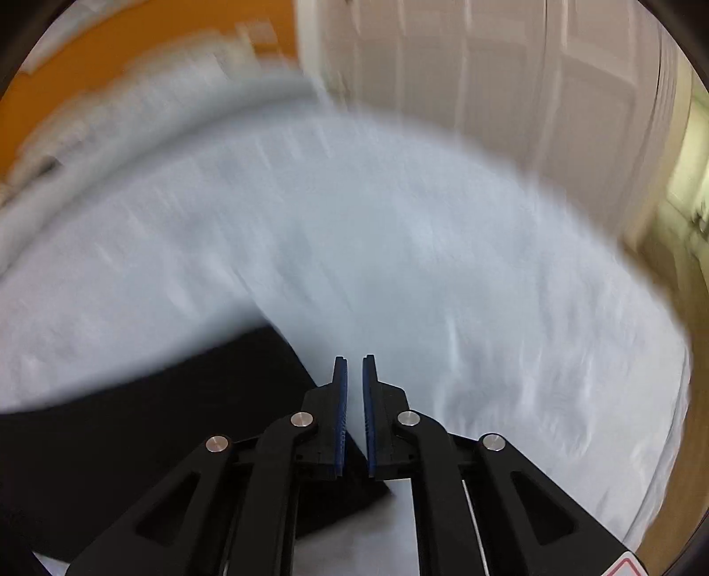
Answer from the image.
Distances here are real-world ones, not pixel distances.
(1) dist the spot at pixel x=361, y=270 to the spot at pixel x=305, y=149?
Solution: Just about 30.3 centimetres.
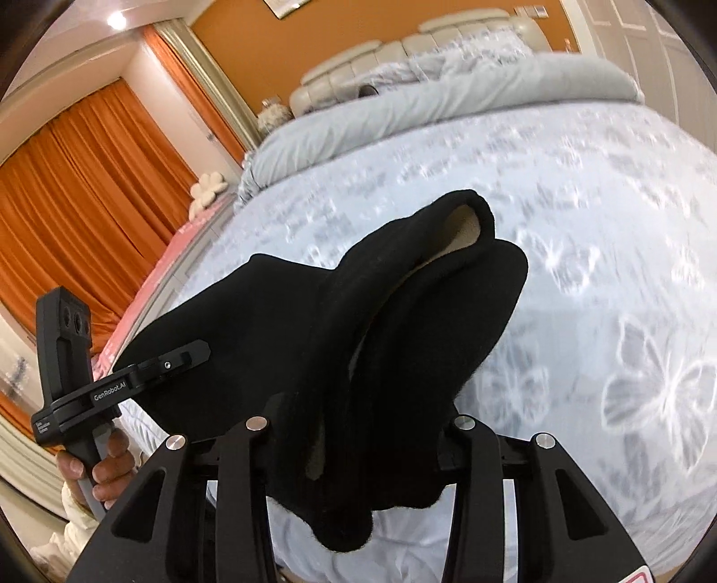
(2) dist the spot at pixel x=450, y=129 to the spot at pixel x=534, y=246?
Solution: Just about 58.6 centimetres.
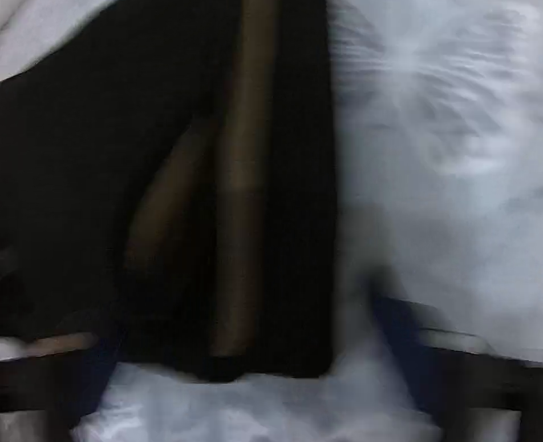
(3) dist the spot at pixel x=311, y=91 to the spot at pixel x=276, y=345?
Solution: Just about 9.6 centimetres.
